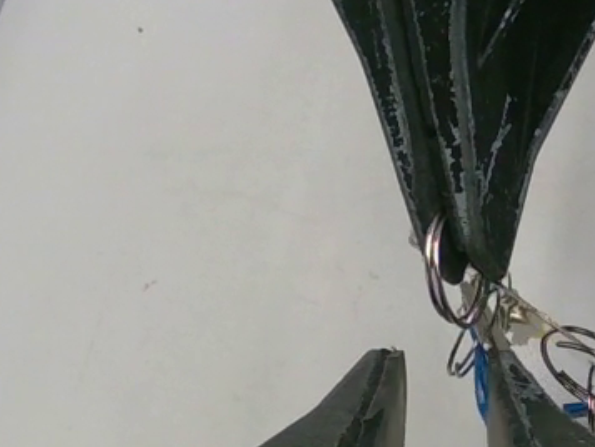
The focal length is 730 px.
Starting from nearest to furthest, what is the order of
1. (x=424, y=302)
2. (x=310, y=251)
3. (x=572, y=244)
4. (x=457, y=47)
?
(x=457, y=47) < (x=572, y=244) < (x=424, y=302) < (x=310, y=251)

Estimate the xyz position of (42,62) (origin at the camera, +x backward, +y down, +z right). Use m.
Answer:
(-0.704, -0.139, -0.217)

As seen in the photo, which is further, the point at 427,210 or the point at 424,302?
the point at 424,302

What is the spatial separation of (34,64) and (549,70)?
63.6 centimetres

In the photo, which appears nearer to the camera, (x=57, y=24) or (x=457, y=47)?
(x=457, y=47)

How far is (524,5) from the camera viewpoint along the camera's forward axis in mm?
145

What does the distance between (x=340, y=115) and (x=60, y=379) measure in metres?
0.280

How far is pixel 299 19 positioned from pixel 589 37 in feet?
1.425

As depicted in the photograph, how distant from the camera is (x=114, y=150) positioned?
618 mm

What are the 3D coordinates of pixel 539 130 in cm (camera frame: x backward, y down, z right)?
(-14.2, -1.9, 4.9)

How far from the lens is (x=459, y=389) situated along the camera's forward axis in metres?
0.399

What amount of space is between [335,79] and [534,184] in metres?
0.173

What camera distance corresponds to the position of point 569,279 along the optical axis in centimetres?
38.5

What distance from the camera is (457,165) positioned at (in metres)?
0.123

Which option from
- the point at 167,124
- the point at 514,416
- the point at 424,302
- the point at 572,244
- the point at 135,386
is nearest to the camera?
the point at 514,416

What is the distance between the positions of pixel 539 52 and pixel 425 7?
3.8 centimetres

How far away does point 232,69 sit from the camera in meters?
0.579

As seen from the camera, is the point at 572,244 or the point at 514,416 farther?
the point at 572,244

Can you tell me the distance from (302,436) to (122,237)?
1.639ft

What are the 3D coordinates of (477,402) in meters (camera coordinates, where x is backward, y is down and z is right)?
(-0.390, 0.100, 0.100)

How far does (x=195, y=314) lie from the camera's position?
51.9cm

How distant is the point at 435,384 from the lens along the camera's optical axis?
0.407 m

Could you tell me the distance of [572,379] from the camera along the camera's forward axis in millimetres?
365
